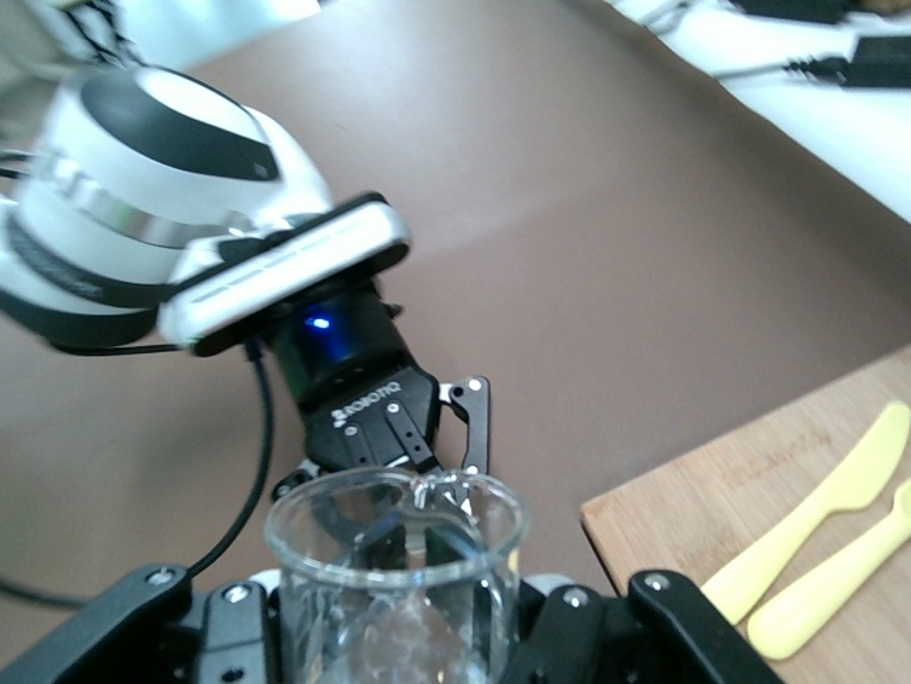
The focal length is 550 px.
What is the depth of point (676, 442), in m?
0.361
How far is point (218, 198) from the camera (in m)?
0.314
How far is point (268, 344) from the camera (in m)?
0.310
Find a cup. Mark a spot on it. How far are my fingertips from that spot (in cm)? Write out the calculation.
Where the fingertips would meet: at (423, 545), depth ≈ 16.4 cm
Cup: at (400, 559), depth ≈ 13.6 cm
Ahead = object depth - fingertip depth = 13.6 - 16.4 = -2.8 cm
Right of the fingertips ≈ -0.4 cm
Down from the fingertips ≈ -0.7 cm
Straight-line distance = sqrt(ahead^2 + right^2 + down^2) = sqrt((-2.8)^2 + (-0.4)^2 + (-0.7)^2) = 2.9 cm
